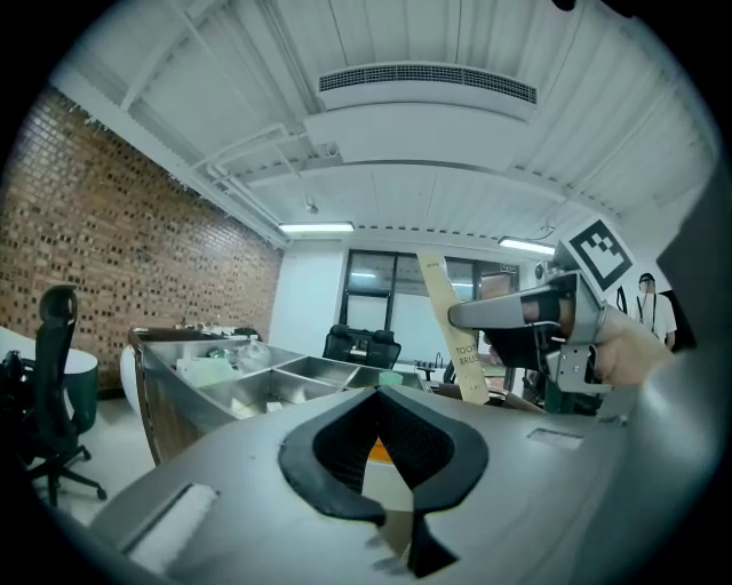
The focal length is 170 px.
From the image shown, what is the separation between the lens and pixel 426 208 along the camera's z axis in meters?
2.24

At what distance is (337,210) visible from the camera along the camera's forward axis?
2.54 metres

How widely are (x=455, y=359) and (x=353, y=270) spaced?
3237 mm

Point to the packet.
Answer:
(443,325)

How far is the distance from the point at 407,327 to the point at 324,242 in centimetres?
223.3

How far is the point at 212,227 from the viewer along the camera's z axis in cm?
175.2

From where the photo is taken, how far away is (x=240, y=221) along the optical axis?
7.178 feet

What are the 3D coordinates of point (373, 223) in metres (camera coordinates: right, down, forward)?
(0.090, -1.205, 2.833)

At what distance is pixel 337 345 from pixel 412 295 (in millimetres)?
1634

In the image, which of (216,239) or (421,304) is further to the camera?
(421,304)

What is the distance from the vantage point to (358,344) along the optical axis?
9.727ft

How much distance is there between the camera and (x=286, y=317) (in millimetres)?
3040

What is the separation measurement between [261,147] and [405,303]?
9.737ft

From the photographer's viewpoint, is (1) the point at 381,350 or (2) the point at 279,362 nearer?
(2) the point at 279,362

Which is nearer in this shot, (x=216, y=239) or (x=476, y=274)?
(x=216, y=239)

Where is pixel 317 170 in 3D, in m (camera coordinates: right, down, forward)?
(-0.536, -1.300, 1.560)

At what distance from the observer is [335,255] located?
311.7 centimetres

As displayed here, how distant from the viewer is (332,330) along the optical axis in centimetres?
234.0
